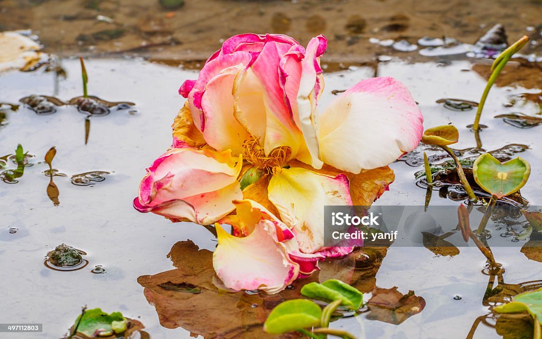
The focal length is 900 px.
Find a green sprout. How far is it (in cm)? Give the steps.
Position in the image: (495, 74)
Endpoints: (472, 128), (523, 35)
Apparent span = sqrt((523 - 472)^2 + (128 - 35)^2) = 106 px
Actual span: about 4.8 cm
Depth = focal length * actual span / apparent span = 900 * 4.8 / 106 = 40.8 cm
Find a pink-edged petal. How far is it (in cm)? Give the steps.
Position in the image: (311, 97)
Endpoints: (309, 163), (314, 37)
Apparent span = sqrt((314 - 309)^2 + (163 - 37)^2) = 126 px
Actual span: about 4.5 cm
Depth = focal length * actual span / apparent span = 900 * 4.5 / 126 = 32.1 cm
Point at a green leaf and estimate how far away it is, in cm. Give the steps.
Position in the image: (334, 293)
Endpoints: (303, 287), (362, 298)
Apparent span = sqrt((362 - 303)^2 + (298 - 287)^2) = 60 px
Actual span: about 2.1 cm
Depth = focal length * actual span / apparent span = 900 * 2.1 / 60 = 31.5 cm
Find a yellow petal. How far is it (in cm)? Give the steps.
Position in the image: (307, 202)
Endpoints: (303, 168), (312, 252)
Apparent span = sqrt((312 - 303)^2 + (252 - 168)^2) = 84 px
Actual span: about 3.1 cm
Depth = focal length * actual span / apparent span = 900 * 3.1 / 84 = 33.2 cm
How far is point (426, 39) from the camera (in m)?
0.534
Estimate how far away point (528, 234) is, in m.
0.344
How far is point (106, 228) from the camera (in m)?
0.357
